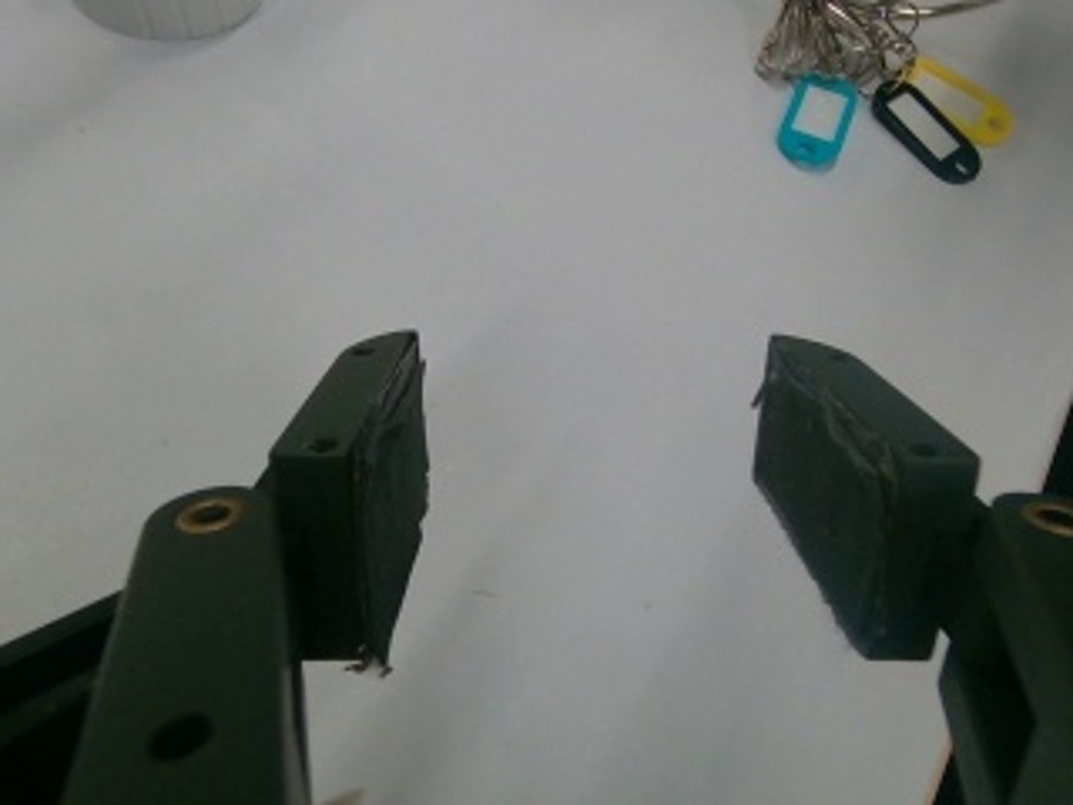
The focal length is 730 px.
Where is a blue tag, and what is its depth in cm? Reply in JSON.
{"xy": [826, 95], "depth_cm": 26.2}
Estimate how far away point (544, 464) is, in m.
0.184
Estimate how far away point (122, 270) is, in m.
0.185
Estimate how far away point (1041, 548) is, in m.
0.066
